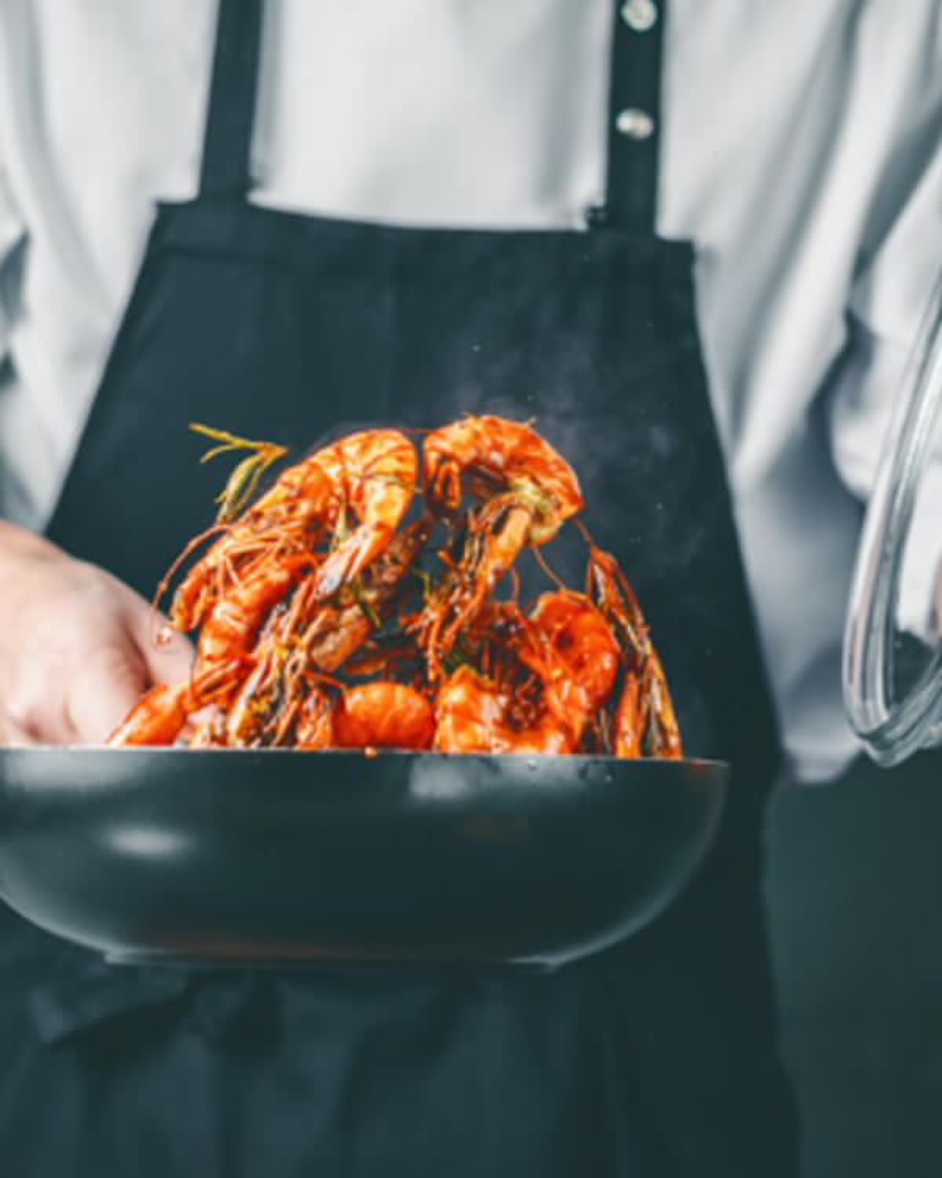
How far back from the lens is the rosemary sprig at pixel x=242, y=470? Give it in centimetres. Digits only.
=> 66.7
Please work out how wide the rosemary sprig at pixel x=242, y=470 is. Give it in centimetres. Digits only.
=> 3.0
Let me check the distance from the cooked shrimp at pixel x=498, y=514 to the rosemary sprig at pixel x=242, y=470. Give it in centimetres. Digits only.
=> 9.5
